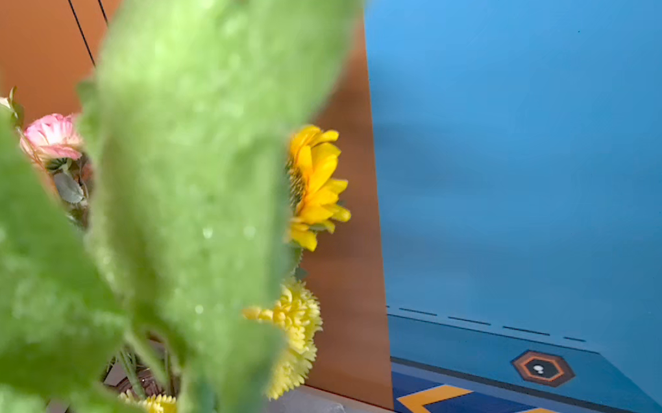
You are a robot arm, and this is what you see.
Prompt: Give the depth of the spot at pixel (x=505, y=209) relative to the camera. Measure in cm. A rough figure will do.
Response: 41cm

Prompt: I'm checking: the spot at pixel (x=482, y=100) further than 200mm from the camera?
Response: yes

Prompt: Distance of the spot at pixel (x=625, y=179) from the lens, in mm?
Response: 377mm

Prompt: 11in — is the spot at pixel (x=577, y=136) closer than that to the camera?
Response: no

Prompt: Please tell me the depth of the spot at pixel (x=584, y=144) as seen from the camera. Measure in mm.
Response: 369mm

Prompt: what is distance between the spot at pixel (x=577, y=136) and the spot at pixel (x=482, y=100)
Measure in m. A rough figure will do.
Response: 0.06m

